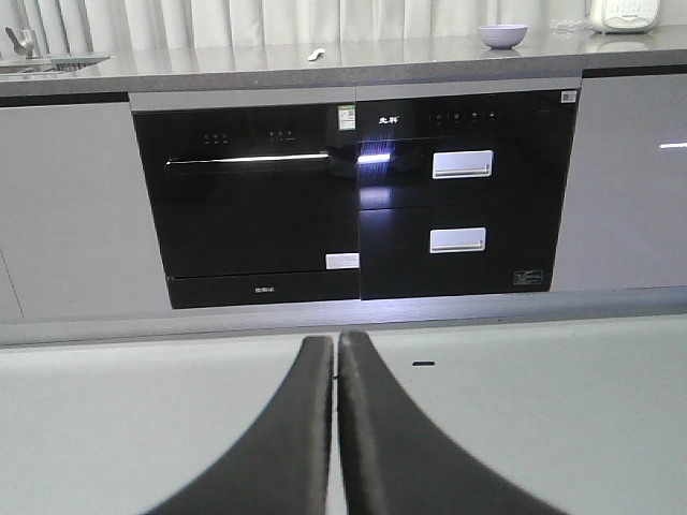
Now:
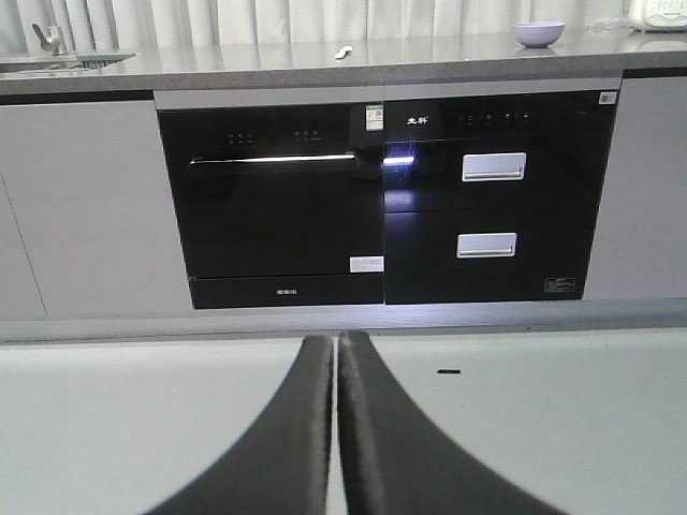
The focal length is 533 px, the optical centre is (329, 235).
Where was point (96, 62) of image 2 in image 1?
[70, 65]
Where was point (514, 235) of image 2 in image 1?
[484, 230]
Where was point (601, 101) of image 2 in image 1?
[563, 100]
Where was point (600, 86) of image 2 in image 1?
[561, 85]
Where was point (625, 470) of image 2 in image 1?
[591, 451]
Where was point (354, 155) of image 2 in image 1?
[328, 154]
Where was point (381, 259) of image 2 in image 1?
[357, 255]
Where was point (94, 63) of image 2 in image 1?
[69, 66]
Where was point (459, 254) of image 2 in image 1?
[432, 250]
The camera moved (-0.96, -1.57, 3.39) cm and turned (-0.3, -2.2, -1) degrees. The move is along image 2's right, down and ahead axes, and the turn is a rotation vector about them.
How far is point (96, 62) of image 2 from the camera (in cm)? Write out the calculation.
Match in image 1: (70, 65)
Lens distortion: small
Corrected for the turn = (70, 65) rotated by (0.3, 2.2, 1) degrees = (97, 61)
Parallax in x = 97 − 96 = 1 px, too small to triangulate
Estimated depth ≈ 176.1 cm
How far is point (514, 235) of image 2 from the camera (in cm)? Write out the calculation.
Match in image 1: (484, 230)
Lens distortion: small
Corrected for the turn = (484, 230) rotated by (0.3, 2.2, 1) degrees = (507, 230)
Parallax in x = 507 − 514 = -7 px, too small to triangulate
Estimated depth ≈ 150.3 cm
